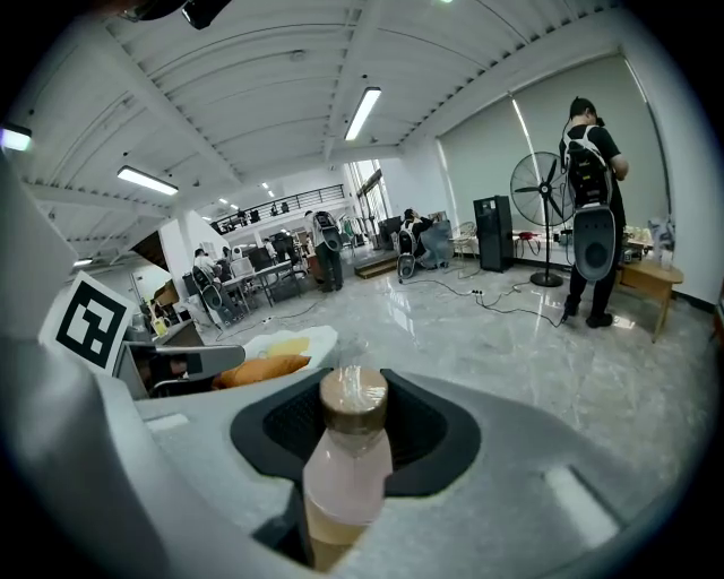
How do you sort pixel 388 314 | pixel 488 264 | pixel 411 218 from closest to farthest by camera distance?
1. pixel 388 314
2. pixel 488 264
3. pixel 411 218

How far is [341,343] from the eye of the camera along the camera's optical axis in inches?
61.06

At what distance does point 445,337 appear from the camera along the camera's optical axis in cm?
122.4

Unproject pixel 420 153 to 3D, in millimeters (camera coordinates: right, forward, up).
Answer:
(1329, 3006, 2879)

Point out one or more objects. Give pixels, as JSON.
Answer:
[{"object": "bottle", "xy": [348, 452]}]

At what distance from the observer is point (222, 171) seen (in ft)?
6.951

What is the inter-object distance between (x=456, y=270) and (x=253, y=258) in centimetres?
417.4

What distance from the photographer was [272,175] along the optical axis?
9.572 ft

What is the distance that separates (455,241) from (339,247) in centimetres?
208.7

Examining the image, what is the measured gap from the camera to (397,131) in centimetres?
274.2

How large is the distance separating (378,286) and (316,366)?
6.595 ft

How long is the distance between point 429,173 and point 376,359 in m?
3.738

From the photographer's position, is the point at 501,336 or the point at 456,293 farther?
the point at 456,293

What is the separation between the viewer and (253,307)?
350.0 cm

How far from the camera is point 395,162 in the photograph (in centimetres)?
383.0

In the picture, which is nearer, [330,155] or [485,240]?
[485,240]

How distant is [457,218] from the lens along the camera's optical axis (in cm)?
308.5

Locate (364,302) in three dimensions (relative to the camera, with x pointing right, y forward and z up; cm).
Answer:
(8.4, 232.0, -22.1)
